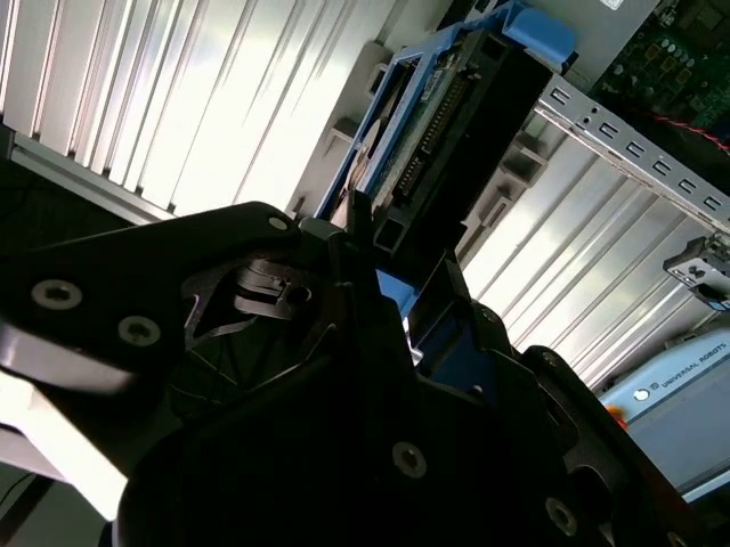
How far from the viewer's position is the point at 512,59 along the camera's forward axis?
122 mm

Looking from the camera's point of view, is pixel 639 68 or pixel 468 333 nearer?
pixel 468 333

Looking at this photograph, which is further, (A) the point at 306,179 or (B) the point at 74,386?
(A) the point at 306,179

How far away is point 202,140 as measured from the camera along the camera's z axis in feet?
1.543

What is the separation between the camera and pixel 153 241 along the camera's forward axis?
0.086 m

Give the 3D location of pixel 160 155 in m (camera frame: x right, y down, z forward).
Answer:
(-0.218, -0.124, 0.481)

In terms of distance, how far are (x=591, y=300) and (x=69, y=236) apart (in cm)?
154.9

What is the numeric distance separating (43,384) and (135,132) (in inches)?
18.83

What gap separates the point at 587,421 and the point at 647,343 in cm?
52.0

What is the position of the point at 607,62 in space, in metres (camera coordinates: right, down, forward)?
(0.146, -0.126, 0.268)

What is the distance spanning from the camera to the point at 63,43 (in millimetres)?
436

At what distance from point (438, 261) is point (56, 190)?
161.1 cm

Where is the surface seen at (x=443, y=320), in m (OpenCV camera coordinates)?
(0.022, 0.014, 0.128)

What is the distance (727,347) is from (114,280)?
623 mm

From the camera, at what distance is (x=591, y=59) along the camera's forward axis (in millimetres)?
268

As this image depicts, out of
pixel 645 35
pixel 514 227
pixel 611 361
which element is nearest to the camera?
pixel 645 35

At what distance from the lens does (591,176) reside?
0.452m

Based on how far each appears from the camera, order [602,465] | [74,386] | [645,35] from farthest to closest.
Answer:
1. [645,35]
2. [602,465]
3. [74,386]

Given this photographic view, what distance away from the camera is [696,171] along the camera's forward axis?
0.291 metres

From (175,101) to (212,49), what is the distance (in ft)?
0.220

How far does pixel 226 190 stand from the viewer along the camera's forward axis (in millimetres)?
495

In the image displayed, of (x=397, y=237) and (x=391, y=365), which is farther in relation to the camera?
(x=397, y=237)

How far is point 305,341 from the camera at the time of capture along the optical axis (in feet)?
0.344
